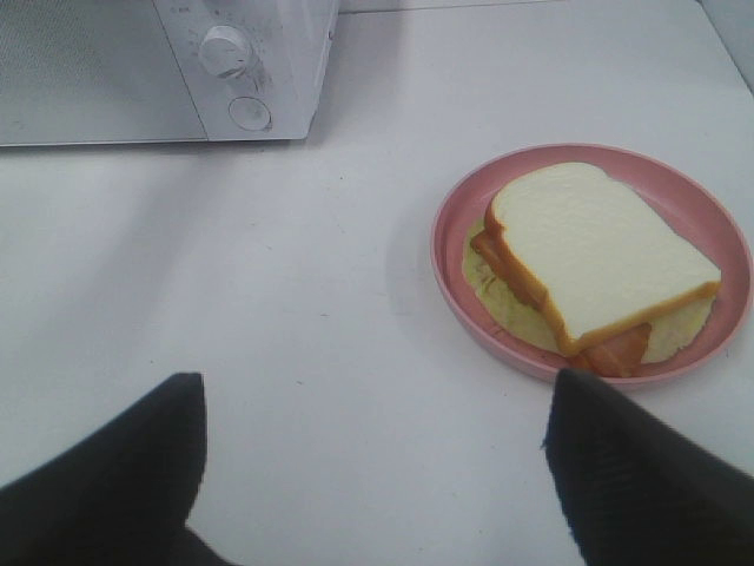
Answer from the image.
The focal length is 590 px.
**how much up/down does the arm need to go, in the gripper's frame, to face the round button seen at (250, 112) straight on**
1.1 cm up

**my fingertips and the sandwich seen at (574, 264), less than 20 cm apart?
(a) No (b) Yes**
a

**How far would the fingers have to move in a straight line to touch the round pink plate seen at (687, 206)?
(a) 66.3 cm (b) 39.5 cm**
b

